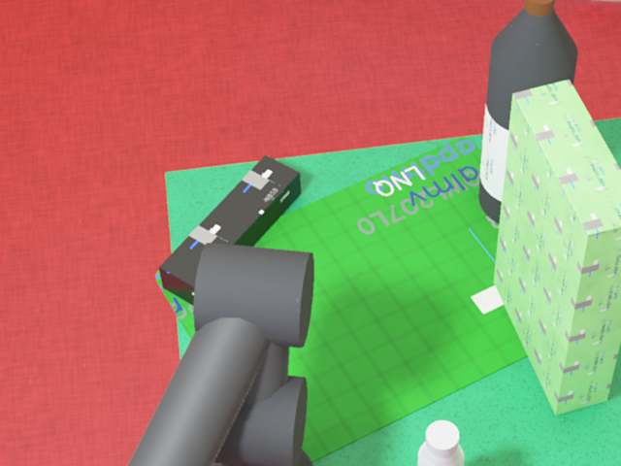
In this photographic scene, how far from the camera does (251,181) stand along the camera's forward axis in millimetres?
1618

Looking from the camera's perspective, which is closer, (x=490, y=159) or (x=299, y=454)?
(x=299, y=454)

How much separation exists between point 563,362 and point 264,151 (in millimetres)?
1483

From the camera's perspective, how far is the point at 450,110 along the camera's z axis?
2.85 meters

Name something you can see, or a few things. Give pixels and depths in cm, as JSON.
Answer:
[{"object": "box", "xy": [562, 245], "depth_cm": 130.2}]

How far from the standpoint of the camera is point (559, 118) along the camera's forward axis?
51.59 inches

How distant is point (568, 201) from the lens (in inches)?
49.47

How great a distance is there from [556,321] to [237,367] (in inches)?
13.28

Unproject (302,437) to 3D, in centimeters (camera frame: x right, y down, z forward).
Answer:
(-0.8, 18.7, 131.7)

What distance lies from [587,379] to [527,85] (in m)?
0.30

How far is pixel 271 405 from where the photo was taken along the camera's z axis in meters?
1.26

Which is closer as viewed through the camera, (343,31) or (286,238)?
(286,238)

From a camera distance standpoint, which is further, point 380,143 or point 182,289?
point 380,143

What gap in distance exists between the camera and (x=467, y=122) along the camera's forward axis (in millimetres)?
2832

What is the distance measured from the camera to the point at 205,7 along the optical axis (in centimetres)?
306.6

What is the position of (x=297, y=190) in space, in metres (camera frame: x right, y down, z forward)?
(-0.015, -0.048, 1.641)

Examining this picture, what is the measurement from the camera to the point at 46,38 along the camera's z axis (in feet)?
9.93

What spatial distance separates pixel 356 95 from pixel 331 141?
13.1 centimetres
